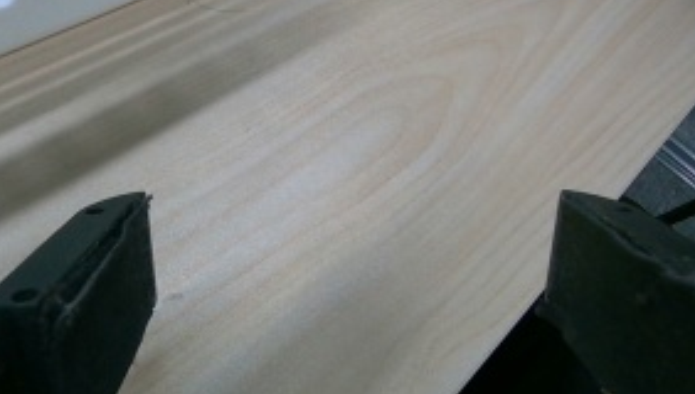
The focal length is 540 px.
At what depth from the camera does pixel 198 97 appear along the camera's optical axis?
0.142m

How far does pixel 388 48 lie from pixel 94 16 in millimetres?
89

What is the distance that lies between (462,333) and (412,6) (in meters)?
0.115

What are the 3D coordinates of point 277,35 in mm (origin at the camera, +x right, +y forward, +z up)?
(-22, 162, 50)

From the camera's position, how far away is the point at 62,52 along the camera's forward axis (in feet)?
0.449

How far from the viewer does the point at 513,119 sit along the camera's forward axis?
0.565 feet

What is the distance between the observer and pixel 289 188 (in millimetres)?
136

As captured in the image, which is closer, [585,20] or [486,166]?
[486,166]

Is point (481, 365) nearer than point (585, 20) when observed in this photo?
Yes

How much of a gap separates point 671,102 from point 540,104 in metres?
0.058

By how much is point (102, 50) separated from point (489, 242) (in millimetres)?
117

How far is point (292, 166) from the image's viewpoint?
0.139 meters

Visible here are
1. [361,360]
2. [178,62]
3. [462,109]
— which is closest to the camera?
[361,360]

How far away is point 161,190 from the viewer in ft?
0.411

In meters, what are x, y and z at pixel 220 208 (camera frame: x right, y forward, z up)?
(-0.031, 0.127, -0.003)

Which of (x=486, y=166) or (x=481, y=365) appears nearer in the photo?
(x=481, y=365)

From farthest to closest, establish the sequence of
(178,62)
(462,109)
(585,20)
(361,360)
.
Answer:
(585,20), (462,109), (178,62), (361,360)

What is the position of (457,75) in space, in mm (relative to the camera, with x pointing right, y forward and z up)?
(35, 176, 40)

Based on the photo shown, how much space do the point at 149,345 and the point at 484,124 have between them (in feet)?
0.378

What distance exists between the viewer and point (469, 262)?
0.140 meters

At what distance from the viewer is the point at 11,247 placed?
109 millimetres

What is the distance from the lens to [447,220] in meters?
0.145

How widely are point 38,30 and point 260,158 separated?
0.224 ft
